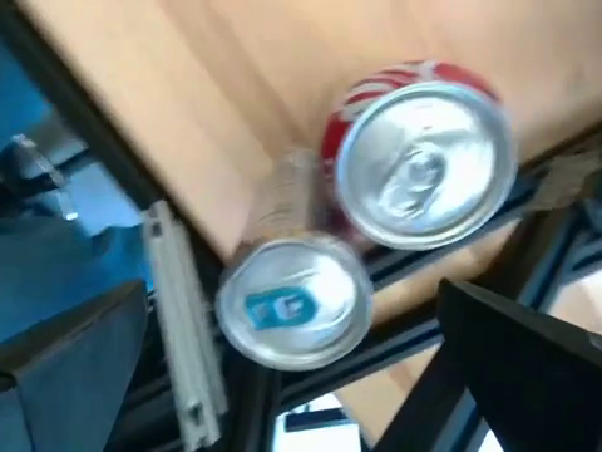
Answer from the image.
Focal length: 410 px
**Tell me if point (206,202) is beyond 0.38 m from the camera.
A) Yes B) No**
B

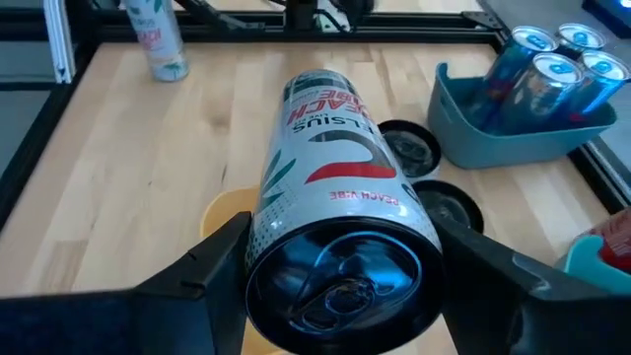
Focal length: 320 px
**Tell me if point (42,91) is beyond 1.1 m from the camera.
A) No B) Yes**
A

